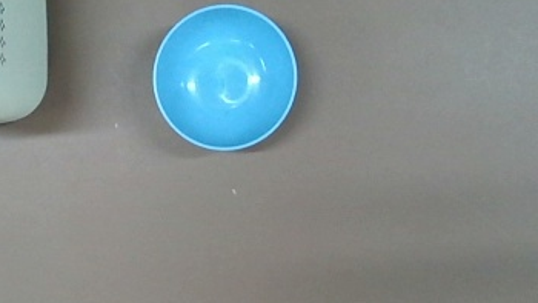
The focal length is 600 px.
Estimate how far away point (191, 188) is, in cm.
62.2
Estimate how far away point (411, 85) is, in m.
0.599
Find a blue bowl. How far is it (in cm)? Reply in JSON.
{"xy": [226, 60], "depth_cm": 58.5}
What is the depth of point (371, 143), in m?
0.607
